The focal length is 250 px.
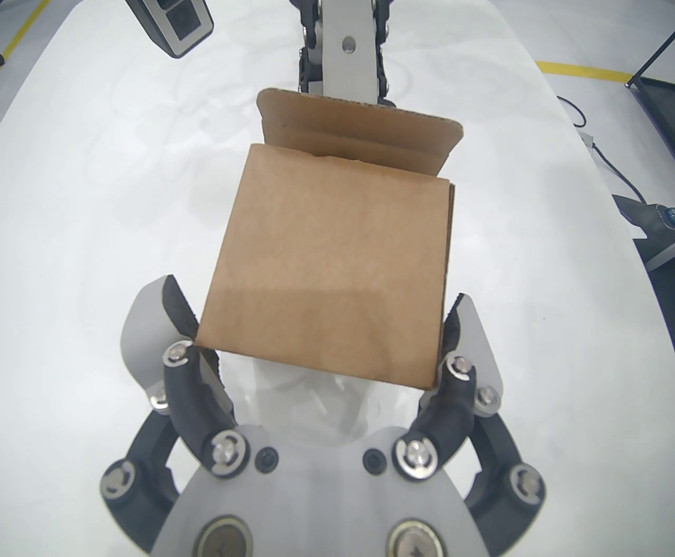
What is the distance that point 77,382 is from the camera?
0.147 meters

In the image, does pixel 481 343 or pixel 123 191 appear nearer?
pixel 481 343

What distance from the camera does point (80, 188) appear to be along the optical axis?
0.628ft

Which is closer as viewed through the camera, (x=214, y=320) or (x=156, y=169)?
(x=214, y=320)

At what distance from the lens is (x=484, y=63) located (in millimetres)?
269

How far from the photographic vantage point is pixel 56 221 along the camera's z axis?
0.595ft

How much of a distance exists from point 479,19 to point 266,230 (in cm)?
45.2

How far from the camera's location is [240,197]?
102 millimetres

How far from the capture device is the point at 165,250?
17.7cm

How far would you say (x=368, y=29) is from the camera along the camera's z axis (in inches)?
3.47

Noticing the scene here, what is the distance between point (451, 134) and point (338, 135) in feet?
0.132

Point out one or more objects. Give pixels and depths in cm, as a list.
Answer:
- table [78,211]: 18.5 cm

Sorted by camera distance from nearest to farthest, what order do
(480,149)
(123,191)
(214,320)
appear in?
(214,320) < (123,191) < (480,149)

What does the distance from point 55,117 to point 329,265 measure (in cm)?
32.5

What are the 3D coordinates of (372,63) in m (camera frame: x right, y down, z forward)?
(0.018, -0.082, 0.090)

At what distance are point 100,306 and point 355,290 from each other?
17.7 centimetres

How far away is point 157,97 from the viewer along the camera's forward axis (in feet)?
0.740

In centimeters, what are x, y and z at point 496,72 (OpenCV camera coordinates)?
(19.6, -23.8, 26.5)
